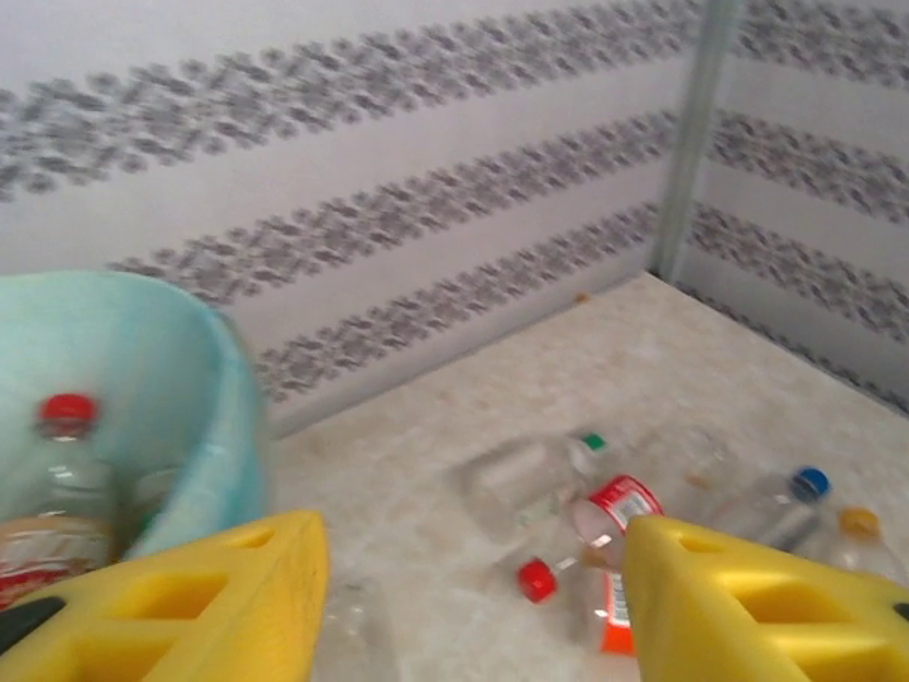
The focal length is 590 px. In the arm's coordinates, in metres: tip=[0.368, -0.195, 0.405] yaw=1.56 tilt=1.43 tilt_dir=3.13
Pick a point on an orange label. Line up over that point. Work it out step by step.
Orange label: pixel (45, 550)
Where the gripper would land: below the image
Gap right in the image ≈ -0.243 m
Gap up in the image ≈ 0.145 m
Image right, in the arm's axes = (cos(yaw), sin(yaw)) = (cos(1.56), sin(1.56)) = (0.011, 1.000)
Image up, in the arm's axes = (-sin(yaw), cos(yaw)) = (-1.000, 0.011)
Move = gap right × image right + gap up × image up = -0.243 × (0.011, 1.000) + 0.145 × (-1.000, 0.011) = (-0.148, -0.241) m
Goal = tip + move = (0.368, -0.195) + (-0.148, -0.241) = (0.220, -0.436) m
Length of the move = √((-0.148)² + (-0.241)²) = 0.283 m
Lined up to begin with (within 0.02 m)? 0.283 ≥ 0.02, so no
